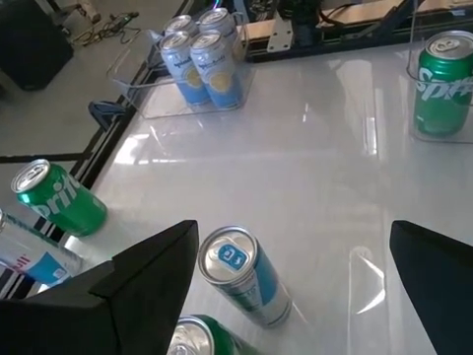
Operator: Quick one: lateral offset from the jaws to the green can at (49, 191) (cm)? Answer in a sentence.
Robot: Compared with the fingertips, the green can at (49, 191) sits off to the side by 29.9 centimeters to the left.
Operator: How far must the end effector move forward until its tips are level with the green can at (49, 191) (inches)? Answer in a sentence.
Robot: Only counting the approach direction, the green can at (49, 191) is forward of the fingertip plane by 11.2 inches.
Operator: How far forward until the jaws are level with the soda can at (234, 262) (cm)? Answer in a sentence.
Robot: Measured along the approach axis, the fingertips are short of the soda can at (234, 262) by 11.8 centimeters.
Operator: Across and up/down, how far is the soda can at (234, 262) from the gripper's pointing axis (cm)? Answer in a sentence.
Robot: To line the gripper up with the soda can at (234, 262) in its own frame, it should move 3.9 centimeters to the left and 9.1 centimeters down.
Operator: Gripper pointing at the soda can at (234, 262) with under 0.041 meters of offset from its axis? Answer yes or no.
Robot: no
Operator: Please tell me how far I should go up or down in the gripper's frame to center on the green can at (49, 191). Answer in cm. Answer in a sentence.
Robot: The up/down move of the end effector in its own frame that lines it up with the green can at (49, 191) is 9.9 centimeters down.
